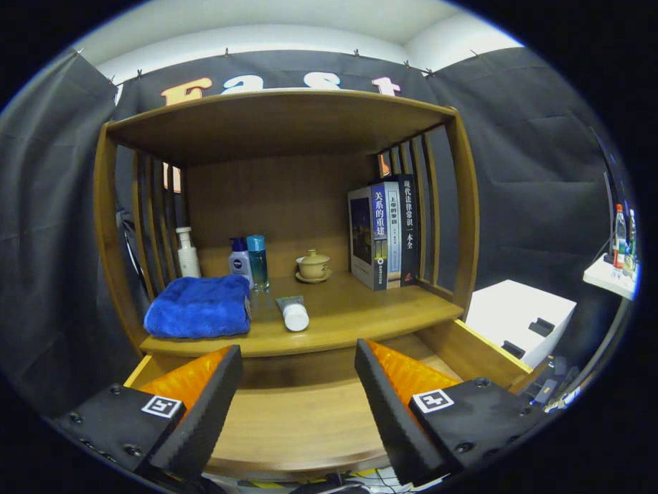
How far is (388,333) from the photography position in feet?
1.002

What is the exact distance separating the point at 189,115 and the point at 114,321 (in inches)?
41.41

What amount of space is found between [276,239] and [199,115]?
0.401 metres

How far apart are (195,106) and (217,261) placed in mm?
450

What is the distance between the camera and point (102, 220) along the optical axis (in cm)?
20.0

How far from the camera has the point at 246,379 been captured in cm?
33.5

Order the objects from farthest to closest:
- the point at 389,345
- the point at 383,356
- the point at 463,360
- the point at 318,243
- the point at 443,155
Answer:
the point at 443,155, the point at 318,243, the point at 389,345, the point at 463,360, the point at 383,356

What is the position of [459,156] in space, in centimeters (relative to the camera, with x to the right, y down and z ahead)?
(23.9, -18.3, 34.3)

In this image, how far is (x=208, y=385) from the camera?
3.18 inches

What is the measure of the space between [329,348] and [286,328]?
0.270 ft

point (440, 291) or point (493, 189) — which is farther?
point (493, 189)

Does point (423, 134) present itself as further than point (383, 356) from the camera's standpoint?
Yes

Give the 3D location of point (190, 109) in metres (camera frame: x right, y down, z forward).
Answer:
(-0.195, -0.241, 0.246)

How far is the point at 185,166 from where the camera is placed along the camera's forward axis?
1.673ft

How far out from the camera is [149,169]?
33.1cm

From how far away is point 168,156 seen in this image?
406 millimetres

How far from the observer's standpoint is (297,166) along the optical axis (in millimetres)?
599

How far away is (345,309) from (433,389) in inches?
12.69

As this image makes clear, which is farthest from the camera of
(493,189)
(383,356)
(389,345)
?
(493,189)

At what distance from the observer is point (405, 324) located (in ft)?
1.055

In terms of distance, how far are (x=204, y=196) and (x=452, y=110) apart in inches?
24.51

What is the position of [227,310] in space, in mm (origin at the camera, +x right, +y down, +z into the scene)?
(-140, 103, 297)

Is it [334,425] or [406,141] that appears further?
[406,141]
